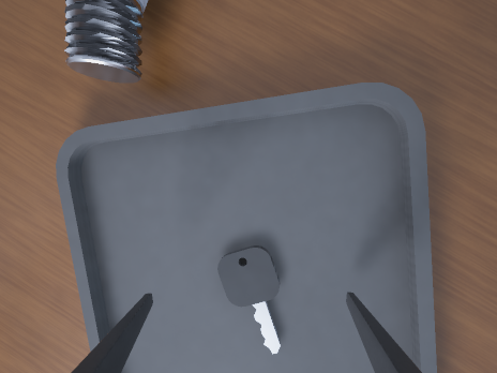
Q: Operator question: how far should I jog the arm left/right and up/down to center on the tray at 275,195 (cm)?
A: Right by 1.1 cm, up by 3.8 cm.
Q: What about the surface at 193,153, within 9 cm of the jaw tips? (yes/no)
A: Yes.
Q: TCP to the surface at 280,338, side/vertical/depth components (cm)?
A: Right by 1.4 cm, down by 2.8 cm, forward by 0.7 cm.
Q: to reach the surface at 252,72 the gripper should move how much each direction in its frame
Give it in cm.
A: Right by 0.1 cm, up by 9.0 cm, forward by 3.4 cm.
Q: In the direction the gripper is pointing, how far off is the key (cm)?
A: Approx. 1.0 cm.
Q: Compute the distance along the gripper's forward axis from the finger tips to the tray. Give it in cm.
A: Approx. 2.0 cm.
